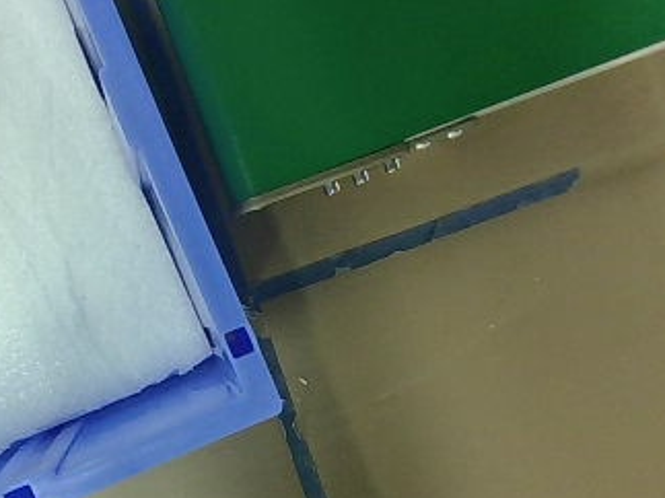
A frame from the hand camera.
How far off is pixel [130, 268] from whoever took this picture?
43.1 cm
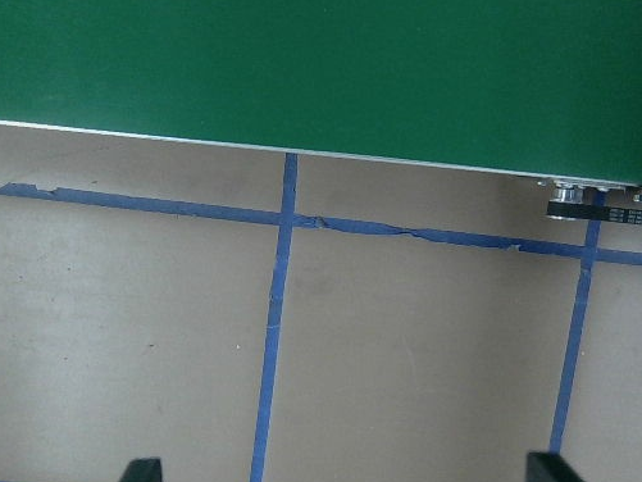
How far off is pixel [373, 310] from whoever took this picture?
46.2 cm
